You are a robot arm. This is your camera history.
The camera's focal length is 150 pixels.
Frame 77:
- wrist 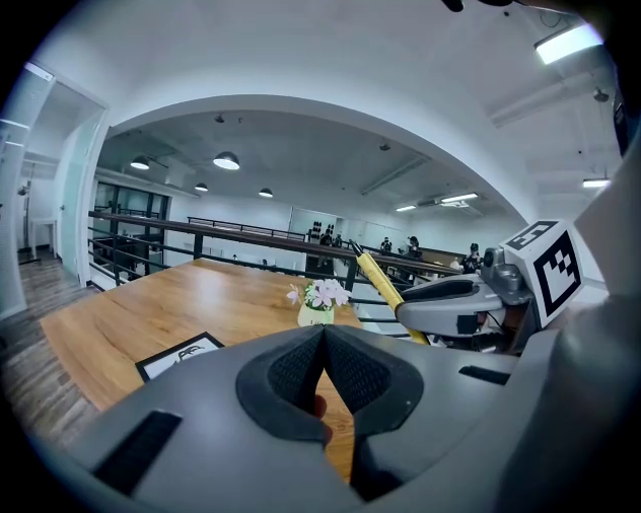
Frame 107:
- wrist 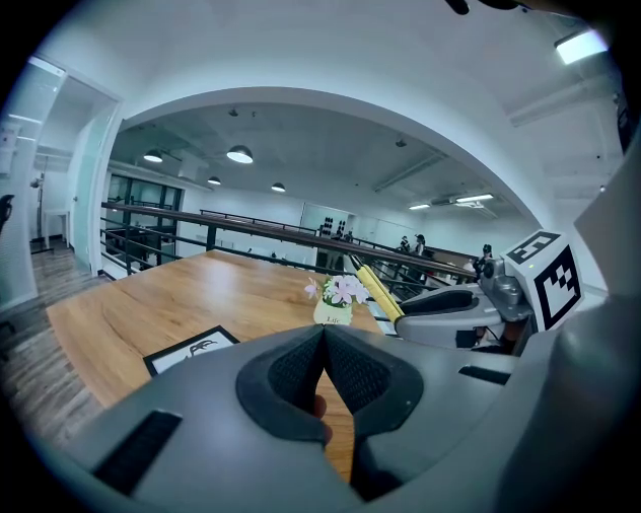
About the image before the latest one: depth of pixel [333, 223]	5.4 m
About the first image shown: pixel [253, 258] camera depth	5.7 m
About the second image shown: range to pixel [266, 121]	2.7 m
